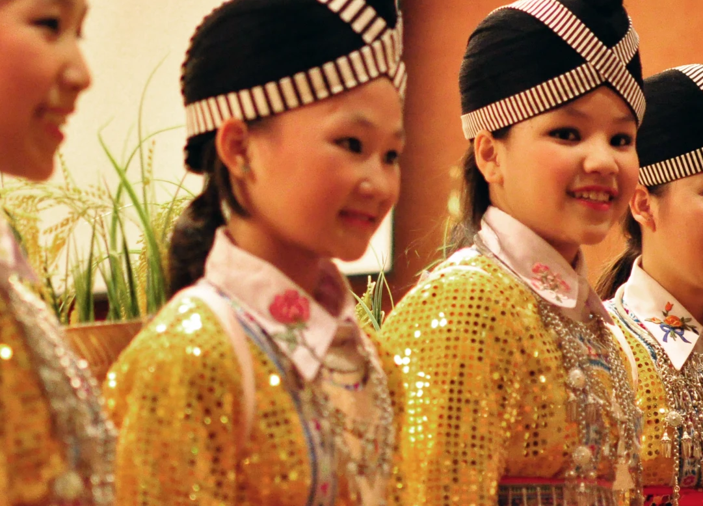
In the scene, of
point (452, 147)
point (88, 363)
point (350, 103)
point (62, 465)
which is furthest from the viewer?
point (452, 147)

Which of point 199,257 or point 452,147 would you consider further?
point 452,147

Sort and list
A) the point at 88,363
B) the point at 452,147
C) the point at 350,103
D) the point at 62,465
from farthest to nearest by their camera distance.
the point at 452,147 → the point at 88,363 → the point at 350,103 → the point at 62,465

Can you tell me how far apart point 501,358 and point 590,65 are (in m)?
0.49

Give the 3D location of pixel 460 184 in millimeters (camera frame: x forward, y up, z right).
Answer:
(2746, 112, 179)

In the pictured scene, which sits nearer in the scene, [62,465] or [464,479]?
[62,465]

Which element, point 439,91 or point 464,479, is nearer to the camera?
point 464,479

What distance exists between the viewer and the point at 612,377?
249 centimetres

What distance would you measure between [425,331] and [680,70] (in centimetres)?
102

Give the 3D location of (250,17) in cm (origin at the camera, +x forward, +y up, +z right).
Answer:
(205, 29, -12)

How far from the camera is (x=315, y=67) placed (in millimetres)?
2023

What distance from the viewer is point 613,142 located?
2.58m

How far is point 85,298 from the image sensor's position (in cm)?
283

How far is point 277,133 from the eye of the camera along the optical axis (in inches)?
80.1

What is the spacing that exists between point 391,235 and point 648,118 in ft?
12.4

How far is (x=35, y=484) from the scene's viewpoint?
4.78ft

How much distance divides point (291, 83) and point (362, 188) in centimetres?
15

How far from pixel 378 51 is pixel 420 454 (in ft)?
1.87

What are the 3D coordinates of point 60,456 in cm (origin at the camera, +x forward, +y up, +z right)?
(148, -18, -26)

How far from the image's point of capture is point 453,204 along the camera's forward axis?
274 centimetres

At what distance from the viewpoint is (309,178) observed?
201 centimetres

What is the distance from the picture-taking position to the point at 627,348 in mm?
2841

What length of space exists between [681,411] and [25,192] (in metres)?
1.23
